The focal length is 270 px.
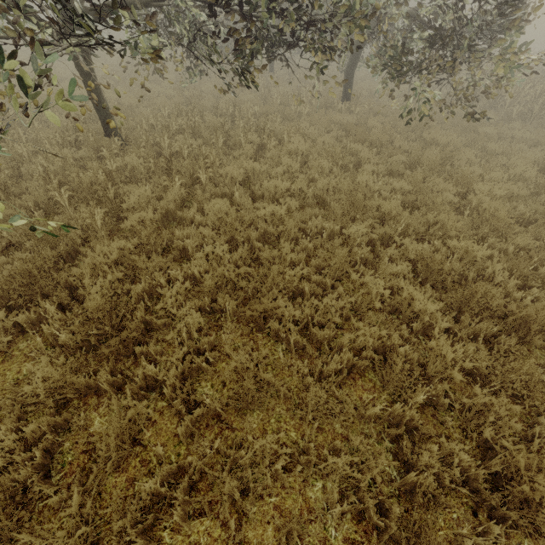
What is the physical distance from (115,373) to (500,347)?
16.2ft

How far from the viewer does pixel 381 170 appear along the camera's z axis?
7535mm

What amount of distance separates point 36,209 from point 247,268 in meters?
4.42

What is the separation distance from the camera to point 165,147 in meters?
7.49

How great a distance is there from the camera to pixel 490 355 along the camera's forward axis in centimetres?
362

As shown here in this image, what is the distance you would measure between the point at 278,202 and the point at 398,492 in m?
5.24

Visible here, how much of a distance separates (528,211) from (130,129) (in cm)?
1090

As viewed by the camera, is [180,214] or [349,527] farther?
[180,214]

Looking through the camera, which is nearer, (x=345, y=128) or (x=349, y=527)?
(x=349, y=527)

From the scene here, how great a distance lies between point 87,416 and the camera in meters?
2.87

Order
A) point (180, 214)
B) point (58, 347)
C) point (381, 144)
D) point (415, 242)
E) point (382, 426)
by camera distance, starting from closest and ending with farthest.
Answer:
point (382, 426) < point (58, 347) < point (415, 242) < point (180, 214) < point (381, 144)

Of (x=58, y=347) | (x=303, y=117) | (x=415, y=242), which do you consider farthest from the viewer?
(x=303, y=117)

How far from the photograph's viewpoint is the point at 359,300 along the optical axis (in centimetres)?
396

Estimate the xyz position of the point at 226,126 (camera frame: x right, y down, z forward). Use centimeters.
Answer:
(-144, -463, 864)

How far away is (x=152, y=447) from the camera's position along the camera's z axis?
2.57m

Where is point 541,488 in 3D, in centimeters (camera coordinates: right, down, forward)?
(211, 169, 214)

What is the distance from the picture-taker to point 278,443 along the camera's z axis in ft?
9.34

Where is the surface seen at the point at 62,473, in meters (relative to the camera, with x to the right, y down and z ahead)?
(-1.98, 1.89, 2.57)

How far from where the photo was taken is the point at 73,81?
2.78m

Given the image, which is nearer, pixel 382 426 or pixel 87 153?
pixel 382 426

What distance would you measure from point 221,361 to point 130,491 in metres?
1.46

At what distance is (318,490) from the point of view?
258 centimetres

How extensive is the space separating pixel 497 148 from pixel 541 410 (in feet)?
29.2
